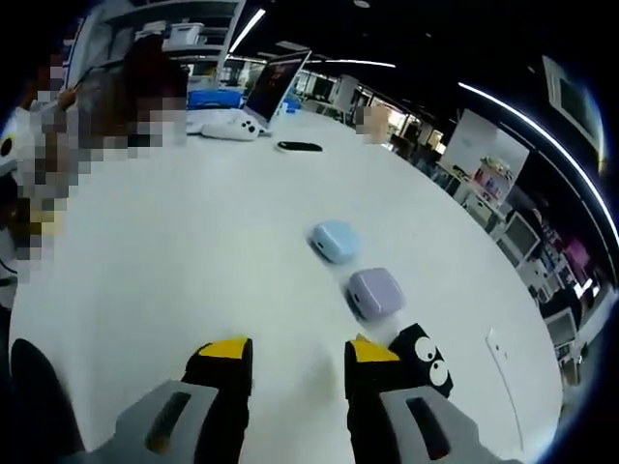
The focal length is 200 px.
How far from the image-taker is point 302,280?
0.179 metres

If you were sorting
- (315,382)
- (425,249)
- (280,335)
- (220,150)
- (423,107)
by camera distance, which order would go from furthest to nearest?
1. (423,107)
2. (220,150)
3. (425,249)
4. (280,335)
5. (315,382)

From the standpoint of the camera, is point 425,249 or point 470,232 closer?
point 425,249

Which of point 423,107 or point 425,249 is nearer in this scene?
point 425,249

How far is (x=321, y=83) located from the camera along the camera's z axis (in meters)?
4.390

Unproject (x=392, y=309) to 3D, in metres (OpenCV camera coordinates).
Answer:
(0.078, 0.057, 0.160)

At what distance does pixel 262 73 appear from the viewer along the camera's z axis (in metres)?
0.545

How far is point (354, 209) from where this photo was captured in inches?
11.90

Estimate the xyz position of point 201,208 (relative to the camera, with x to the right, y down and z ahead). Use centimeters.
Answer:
(-11.5, -4.1, 21.0)

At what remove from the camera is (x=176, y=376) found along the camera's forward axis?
91 mm

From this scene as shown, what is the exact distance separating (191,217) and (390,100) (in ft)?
19.909

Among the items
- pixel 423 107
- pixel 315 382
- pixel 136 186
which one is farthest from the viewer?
pixel 423 107

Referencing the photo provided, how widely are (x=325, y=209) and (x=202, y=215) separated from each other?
0.160 m

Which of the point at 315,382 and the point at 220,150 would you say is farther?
the point at 220,150

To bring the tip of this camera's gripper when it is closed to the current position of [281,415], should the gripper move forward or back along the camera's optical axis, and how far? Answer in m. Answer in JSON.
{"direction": "back", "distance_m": 0.033}

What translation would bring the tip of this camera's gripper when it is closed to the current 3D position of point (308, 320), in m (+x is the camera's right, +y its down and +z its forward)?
(-0.007, 0.004, 0.025)

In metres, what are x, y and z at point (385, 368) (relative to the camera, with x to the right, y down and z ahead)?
(0.037, 0.055, 0.072)

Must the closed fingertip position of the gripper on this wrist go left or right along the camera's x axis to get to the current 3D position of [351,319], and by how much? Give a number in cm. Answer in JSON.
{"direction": "right", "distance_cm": 3.1}

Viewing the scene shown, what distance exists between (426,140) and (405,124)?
723mm

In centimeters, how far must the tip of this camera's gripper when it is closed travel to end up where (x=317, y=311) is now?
3.3

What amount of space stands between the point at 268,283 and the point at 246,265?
2.6cm

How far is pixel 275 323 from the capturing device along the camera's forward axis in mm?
143

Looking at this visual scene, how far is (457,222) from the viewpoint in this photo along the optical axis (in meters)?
0.460

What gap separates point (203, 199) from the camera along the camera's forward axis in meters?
0.223

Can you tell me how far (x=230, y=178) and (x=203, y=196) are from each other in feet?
0.202

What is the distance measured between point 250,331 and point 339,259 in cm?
11.0

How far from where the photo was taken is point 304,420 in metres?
0.095
